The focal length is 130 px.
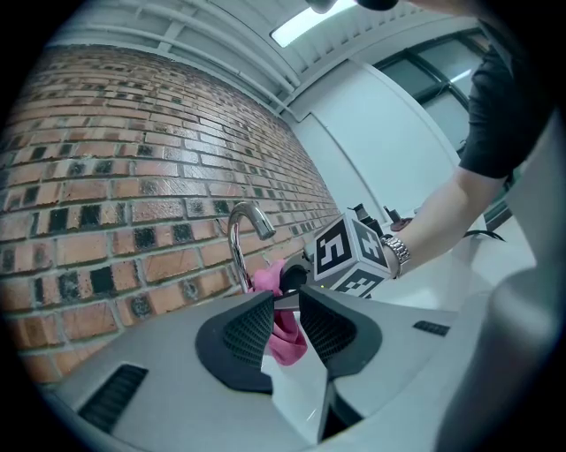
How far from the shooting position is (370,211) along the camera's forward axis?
123.4 centimetres

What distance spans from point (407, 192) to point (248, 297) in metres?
1.565

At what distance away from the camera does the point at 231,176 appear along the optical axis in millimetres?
437

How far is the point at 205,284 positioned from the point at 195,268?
41 millimetres

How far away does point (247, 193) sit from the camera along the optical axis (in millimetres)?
463

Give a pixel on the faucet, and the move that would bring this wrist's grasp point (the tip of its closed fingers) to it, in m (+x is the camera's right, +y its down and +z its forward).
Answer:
(236,249), offset (-0.103, -0.004, 0.143)

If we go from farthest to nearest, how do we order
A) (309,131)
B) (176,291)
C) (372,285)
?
1. (309,131)
2. (176,291)
3. (372,285)

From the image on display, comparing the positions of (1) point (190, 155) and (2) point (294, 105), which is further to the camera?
(2) point (294, 105)

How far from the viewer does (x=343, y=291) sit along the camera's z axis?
4.89 inches

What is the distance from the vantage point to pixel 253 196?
48.0 centimetres

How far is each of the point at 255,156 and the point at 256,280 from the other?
0.587 m

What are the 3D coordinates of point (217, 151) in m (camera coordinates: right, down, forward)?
(-0.248, -0.274, 0.432)

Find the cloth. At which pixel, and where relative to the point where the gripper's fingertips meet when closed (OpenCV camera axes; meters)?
[264,279], offset (-0.043, 0.046, 0.119)

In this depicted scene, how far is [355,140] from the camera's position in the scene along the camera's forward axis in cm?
121.8

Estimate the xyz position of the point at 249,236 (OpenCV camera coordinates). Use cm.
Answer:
(-10.5, 3.6, 39.4)

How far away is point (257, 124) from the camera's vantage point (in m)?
0.829

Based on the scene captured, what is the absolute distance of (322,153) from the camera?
4.757 feet

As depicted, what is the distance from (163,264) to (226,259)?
0.143m

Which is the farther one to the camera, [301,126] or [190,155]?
[301,126]
